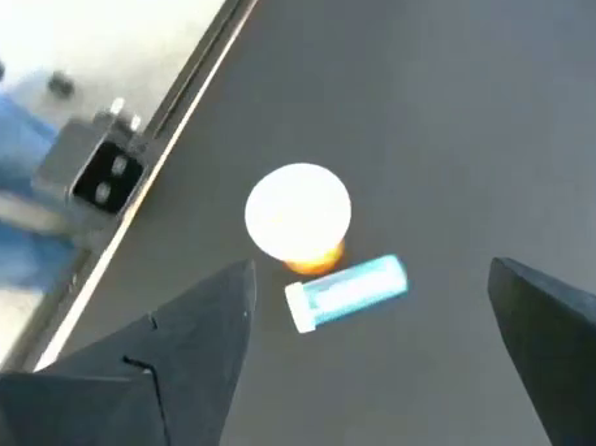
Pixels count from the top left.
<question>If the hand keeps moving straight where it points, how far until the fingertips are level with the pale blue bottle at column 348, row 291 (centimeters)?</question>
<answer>10.7</answer>
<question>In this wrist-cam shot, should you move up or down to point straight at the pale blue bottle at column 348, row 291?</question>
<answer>down</answer>
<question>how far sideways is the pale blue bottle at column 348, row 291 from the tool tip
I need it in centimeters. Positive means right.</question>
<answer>-0.8</answer>
